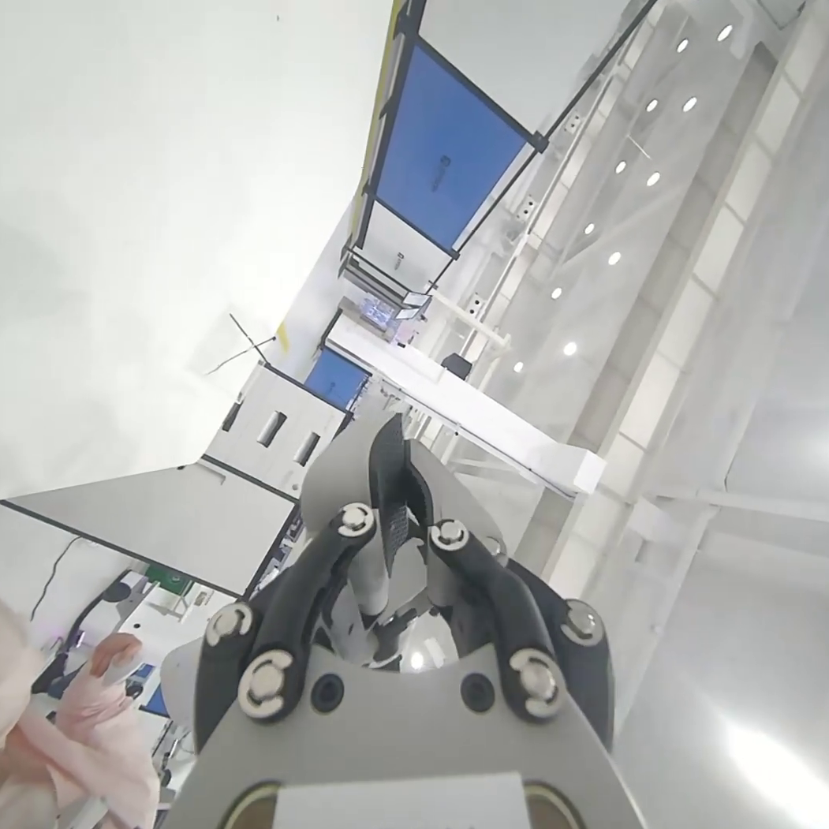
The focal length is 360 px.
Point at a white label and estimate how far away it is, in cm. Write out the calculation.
Position in the image: (473, 802)
Edge pixels: (277, 802), (524, 802)
Size in pixels = 524 − 277 = 247 px
Actual size ≈ 3.7 cm
Distance = focal length × actual size / size in pixels = 360 × 3.7 / 247 = 5.4 cm
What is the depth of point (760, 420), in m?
2.800
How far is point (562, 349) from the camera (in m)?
4.400
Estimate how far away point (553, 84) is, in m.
1.751
